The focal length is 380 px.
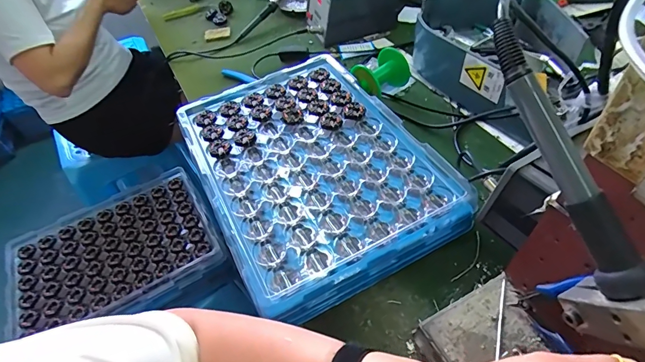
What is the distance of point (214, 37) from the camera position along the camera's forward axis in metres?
0.857

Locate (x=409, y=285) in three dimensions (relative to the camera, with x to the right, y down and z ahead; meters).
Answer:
(0.098, 0.117, 0.425)

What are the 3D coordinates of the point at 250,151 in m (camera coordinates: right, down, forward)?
(-0.103, -0.041, 0.541)

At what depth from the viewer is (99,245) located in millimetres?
760

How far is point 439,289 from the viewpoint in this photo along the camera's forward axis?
0.418 meters

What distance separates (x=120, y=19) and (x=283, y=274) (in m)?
0.862

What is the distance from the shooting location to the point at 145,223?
78.7 centimetres

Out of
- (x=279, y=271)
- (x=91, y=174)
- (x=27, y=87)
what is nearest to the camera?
(x=279, y=271)

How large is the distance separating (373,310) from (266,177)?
0.716 ft

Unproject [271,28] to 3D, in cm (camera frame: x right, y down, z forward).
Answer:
(-11.5, -34.8, 86.7)

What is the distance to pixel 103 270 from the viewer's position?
0.718 m

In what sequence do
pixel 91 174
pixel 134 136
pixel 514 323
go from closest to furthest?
pixel 514 323 < pixel 134 136 < pixel 91 174

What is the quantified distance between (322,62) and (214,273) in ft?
1.441

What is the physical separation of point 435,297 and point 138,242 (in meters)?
0.599

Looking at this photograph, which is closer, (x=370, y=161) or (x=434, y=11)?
(x=370, y=161)

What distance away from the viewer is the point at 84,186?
4.139ft

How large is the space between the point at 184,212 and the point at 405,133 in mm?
506

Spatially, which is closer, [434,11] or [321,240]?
[321,240]

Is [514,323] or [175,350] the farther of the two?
[514,323]

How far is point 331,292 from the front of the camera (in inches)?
15.52

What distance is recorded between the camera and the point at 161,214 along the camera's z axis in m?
0.796

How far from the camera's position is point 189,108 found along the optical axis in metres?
0.594

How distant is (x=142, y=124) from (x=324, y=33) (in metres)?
0.538
